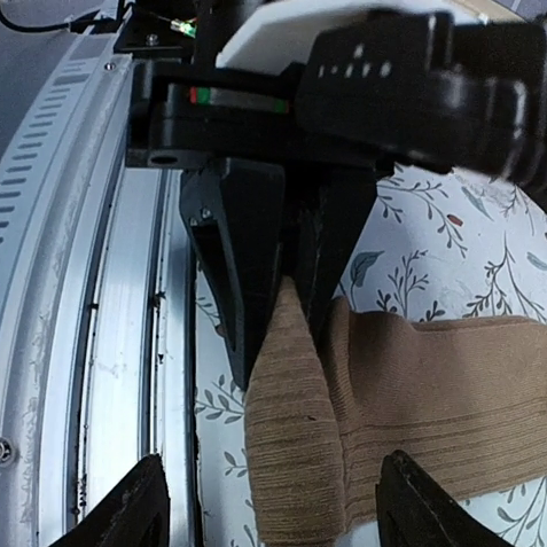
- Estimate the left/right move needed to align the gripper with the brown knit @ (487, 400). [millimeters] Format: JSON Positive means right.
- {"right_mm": 97}
